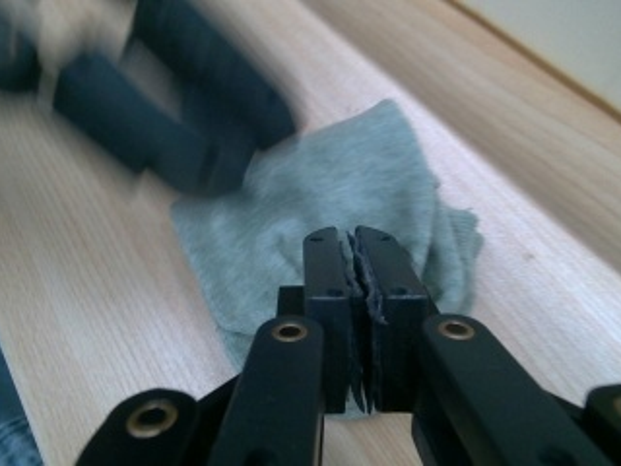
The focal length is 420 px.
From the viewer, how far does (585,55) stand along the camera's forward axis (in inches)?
5.43

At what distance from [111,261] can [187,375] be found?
0.173 ft

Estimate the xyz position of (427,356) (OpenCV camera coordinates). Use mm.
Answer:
(17, 18, 62)

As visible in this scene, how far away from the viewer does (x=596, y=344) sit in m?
0.122

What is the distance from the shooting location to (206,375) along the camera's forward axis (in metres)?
0.133

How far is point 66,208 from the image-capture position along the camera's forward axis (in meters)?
0.167

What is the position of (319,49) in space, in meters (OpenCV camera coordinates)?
(0.004, -0.078, 0.178)

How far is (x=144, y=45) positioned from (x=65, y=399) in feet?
0.377

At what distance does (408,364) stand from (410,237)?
0.180ft

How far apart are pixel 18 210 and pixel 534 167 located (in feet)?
0.649

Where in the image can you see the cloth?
[336, 195]

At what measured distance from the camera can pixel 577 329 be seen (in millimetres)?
124

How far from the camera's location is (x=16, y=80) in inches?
3.16

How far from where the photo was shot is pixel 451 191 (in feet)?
0.478

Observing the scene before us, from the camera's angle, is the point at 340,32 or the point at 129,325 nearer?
the point at 129,325

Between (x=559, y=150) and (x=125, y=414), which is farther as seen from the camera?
(x=559, y=150)

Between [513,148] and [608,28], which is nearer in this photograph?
[608,28]

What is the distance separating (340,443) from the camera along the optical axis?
0.122 meters
